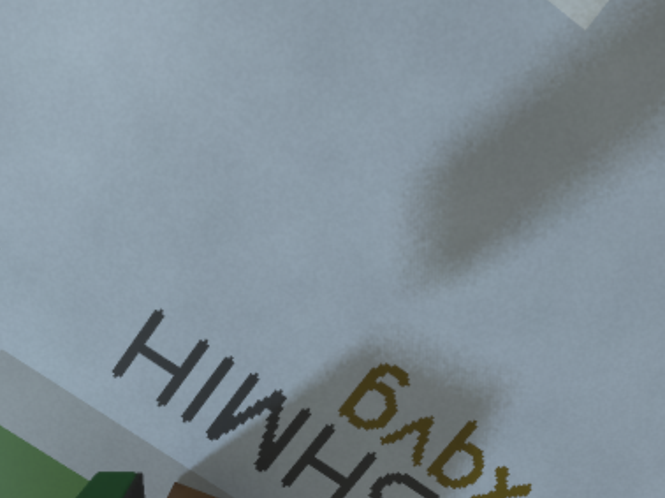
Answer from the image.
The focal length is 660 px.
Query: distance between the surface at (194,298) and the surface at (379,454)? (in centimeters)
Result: 4.6 cm
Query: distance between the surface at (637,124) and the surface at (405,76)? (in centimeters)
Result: 4.0 cm
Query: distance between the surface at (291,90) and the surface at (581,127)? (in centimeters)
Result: 5.0 cm
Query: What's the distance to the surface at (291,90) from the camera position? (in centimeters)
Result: 11.2 cm
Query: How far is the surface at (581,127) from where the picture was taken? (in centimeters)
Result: 11.0 cm
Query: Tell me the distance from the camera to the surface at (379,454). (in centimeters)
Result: 12.9 cm
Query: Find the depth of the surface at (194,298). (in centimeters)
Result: 12.3 cm
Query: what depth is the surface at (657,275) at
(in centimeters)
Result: 11.6 cm
